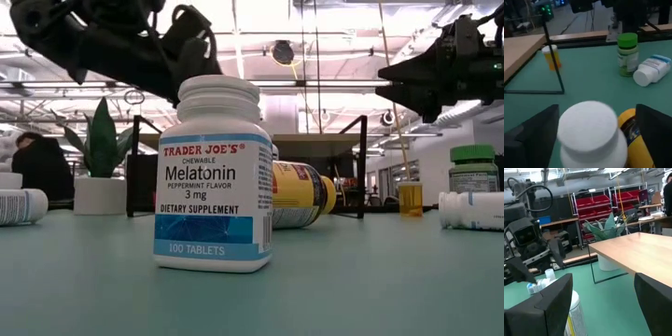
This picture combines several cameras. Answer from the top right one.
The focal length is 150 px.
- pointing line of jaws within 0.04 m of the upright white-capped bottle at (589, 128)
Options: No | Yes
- Yes
